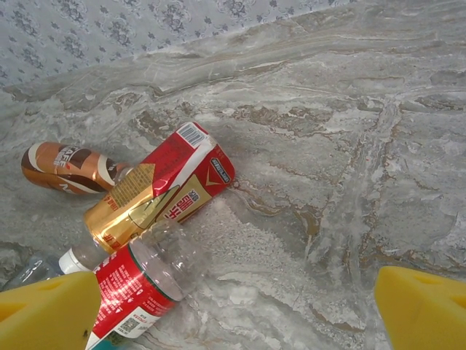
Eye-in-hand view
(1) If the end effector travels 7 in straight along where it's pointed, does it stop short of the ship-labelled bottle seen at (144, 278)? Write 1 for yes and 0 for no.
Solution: 0
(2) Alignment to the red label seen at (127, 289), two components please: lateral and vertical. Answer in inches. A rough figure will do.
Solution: 3 left; 4 down
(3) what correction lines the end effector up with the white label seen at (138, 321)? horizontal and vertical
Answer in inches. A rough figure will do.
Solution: 3 left; 5 down
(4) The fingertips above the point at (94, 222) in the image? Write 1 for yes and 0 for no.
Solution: 0
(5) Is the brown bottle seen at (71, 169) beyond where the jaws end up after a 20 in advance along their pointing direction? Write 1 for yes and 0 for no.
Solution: 0
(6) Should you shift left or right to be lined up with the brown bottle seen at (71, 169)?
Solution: left
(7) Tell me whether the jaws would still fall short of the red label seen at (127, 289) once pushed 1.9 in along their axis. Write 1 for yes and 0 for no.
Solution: 1
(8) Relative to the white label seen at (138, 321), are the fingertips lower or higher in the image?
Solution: higher
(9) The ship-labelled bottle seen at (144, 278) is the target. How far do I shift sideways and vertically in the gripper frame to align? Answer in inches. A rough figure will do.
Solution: 3 left; 3 down
